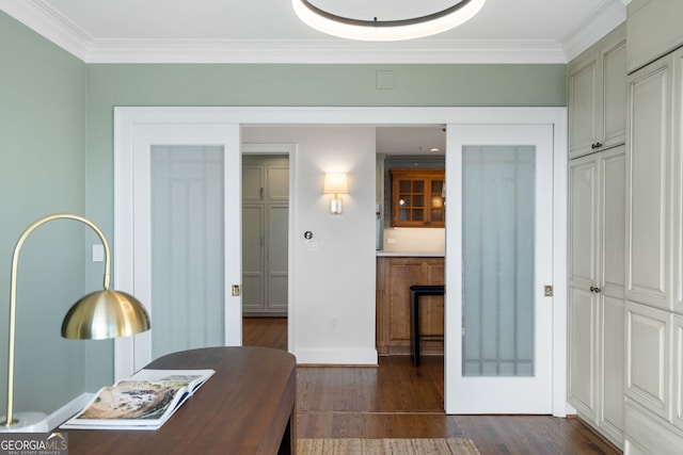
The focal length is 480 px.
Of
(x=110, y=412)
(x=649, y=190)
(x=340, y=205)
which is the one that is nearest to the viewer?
(x=110, y=412)

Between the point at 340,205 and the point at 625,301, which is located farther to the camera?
the point at 340,205

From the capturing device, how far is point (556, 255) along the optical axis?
3330 mm

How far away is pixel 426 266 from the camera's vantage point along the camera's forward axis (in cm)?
482

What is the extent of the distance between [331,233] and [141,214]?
1823mm

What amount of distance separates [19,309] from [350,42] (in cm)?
257

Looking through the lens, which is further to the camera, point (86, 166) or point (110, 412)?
point (86, 166)

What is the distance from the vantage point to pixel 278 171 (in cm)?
702

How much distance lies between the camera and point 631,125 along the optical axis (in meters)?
2.39

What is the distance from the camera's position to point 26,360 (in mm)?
2703

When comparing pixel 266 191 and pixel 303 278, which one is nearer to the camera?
pixel 303 278

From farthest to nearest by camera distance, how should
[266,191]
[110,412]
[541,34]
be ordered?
[266,191], [541,34], [110,412]

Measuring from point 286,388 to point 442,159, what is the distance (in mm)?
6496

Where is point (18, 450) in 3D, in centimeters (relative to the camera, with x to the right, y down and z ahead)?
(-75, 52, 111)

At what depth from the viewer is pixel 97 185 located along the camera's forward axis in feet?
11.0

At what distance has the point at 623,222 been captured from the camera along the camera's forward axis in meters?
2.64

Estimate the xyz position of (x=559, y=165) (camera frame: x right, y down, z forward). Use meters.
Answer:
(1.52, -0.43, 3.32)

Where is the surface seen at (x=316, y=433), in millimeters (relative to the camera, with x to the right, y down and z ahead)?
(-163, 1338, 3102)

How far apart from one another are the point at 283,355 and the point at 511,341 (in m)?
1.94

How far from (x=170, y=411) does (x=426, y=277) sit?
3.66 m

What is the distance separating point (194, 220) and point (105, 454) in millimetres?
2318

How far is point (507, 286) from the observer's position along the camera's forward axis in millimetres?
3381

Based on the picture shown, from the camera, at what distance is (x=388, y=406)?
3.56 m
